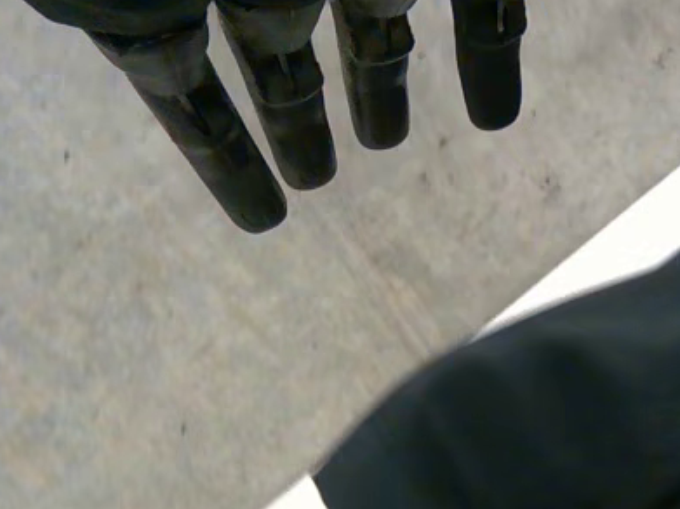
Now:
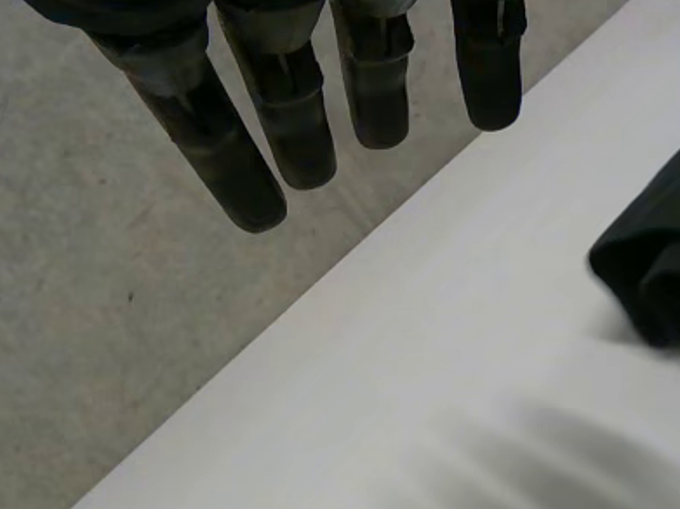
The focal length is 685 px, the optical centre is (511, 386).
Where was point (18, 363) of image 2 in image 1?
[62, 495]
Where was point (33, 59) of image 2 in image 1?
[121, 199]
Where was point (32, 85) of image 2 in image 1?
[116, 223]
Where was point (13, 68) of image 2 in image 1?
[100, 207]
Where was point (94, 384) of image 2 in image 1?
out of view
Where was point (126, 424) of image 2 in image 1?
out of view
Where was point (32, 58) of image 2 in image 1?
[120, 198]
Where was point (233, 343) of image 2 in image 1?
[282, 479]
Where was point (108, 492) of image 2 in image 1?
out of view
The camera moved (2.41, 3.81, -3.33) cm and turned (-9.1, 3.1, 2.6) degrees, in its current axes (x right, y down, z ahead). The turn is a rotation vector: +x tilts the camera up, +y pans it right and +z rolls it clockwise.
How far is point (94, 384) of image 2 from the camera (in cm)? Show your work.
In image 1: out of view, so can't triangulate
Depth by eye ≈ 59.7 cm
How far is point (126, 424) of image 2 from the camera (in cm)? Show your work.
In image 1: out of view, so can't triangulate
Depth by eye ≈ 61.8 cm
